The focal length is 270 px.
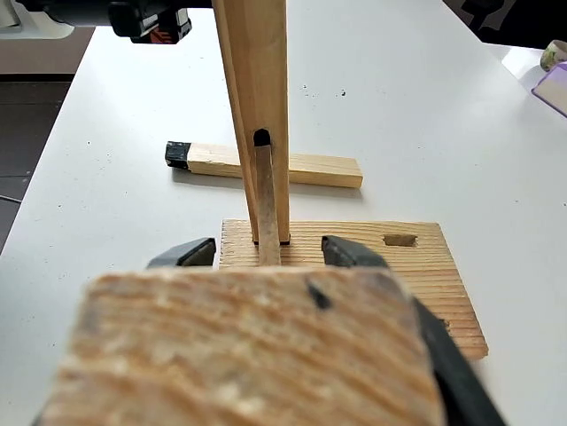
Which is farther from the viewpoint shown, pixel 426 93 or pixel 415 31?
pixel 415 31

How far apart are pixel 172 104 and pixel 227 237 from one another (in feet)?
0.906

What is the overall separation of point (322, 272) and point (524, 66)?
0.780 m

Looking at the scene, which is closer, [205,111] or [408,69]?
[205,111]

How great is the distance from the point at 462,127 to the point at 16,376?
61.4 centimetres

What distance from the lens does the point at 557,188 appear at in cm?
37.3

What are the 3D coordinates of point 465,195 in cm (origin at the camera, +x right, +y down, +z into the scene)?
(24.9, -4.3, 35.2)

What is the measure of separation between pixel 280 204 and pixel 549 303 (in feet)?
1.050

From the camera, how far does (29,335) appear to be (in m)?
0.230

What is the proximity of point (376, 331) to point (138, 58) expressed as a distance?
1.830ft

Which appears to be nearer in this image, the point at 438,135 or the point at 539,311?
the point at 539,311

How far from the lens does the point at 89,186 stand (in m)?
0.312

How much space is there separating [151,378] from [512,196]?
46.4cm

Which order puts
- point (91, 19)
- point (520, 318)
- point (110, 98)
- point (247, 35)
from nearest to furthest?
point (247, 35), point (91, 19), point (520, 318), point (110, 98)

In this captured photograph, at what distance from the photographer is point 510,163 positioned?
0.390 metres

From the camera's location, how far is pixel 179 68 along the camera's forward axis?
442mm

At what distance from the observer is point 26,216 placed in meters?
0.286

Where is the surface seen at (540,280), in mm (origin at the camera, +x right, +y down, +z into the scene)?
(295, 57, 297)

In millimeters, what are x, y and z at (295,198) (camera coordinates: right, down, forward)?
(25, -37, 327)

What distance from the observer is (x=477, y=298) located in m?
0.280

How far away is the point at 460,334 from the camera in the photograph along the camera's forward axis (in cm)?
20.7

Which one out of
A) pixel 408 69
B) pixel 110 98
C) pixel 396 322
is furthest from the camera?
pixel 408 69

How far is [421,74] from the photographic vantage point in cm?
49.2
